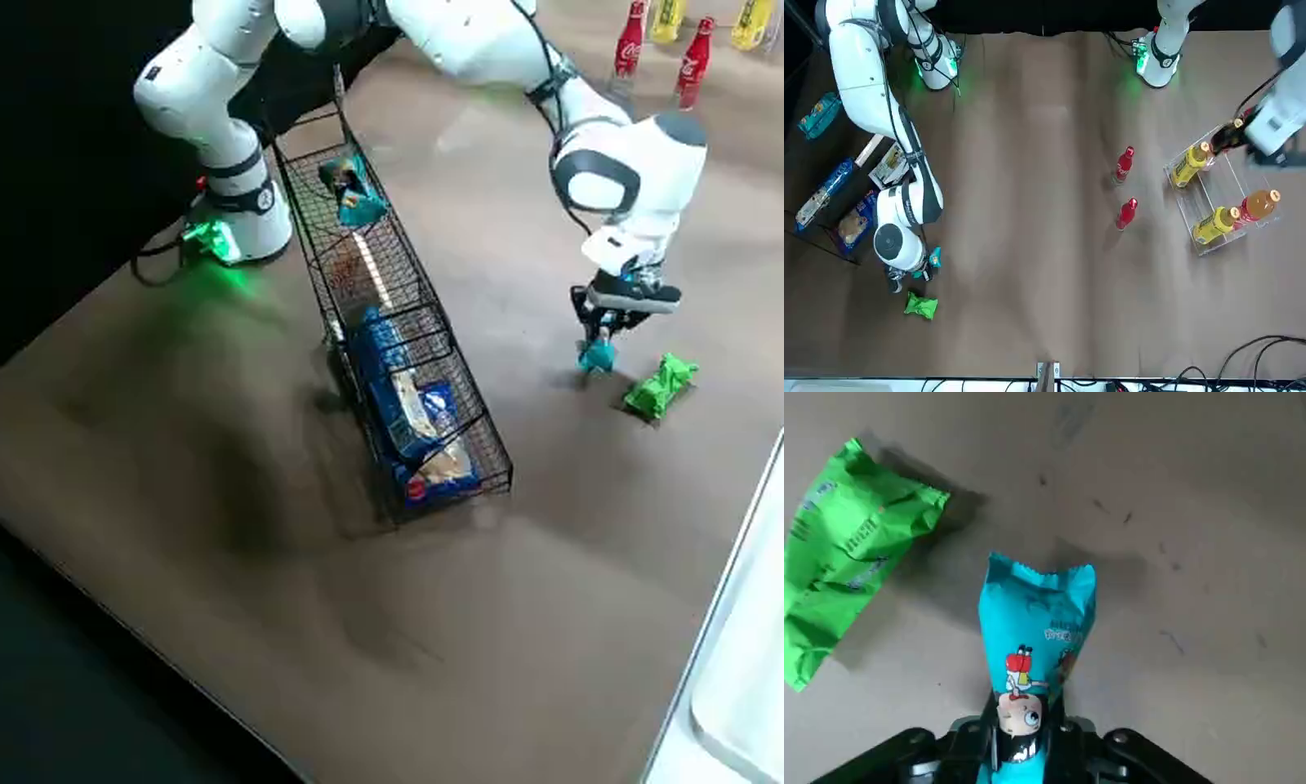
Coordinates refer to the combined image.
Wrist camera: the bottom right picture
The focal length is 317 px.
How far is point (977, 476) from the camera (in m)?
0.182
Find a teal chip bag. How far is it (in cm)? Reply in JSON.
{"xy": [1034, 638], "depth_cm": 11.7}
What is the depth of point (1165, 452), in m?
0.193
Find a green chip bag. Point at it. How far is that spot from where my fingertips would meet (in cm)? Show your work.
Where the fingertips would meet: at (1028, 700), depth ≈ 15.6 cm
Green chip bag: at (848, 554), depth ≈ 14.4 cm
Ahead = object depth - fingertip depth = 14.4 - 15.6 = -1.2 cm
Right of the fingertips ≈ -8.2 cm
Down from the fingertips ≈ -7.0 cm
Total distance = √(ahead² + right² + down²) = √((-1.2)² + (-8.2)² + (-7.0)²) = 10.8 cm
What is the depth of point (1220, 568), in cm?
19.7
